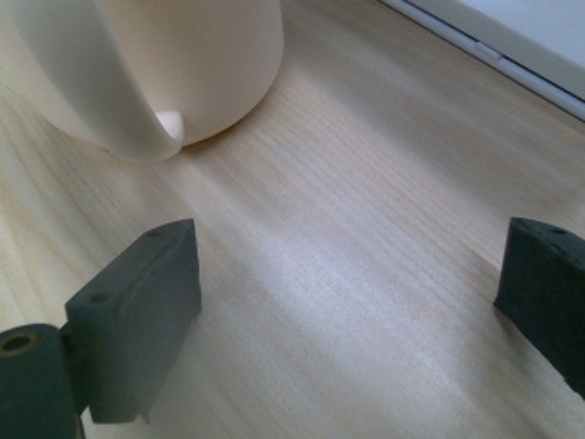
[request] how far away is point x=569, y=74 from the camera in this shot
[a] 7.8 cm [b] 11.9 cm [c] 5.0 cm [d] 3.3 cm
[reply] [b] 11.9 cm
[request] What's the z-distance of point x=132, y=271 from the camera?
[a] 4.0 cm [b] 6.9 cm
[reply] [b] 6.9 cm
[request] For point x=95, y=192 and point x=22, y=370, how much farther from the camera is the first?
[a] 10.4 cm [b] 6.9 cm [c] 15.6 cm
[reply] [b] 6.9 cm
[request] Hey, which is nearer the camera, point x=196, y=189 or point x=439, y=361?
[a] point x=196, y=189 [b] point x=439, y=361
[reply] [b] point x=439, y=361
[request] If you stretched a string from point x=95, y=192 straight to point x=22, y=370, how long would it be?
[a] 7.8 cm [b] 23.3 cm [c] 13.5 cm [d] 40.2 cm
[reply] [a] 7.8 cm
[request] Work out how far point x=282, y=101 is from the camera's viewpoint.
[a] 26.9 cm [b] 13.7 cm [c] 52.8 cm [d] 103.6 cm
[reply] [b] 13.7 cm
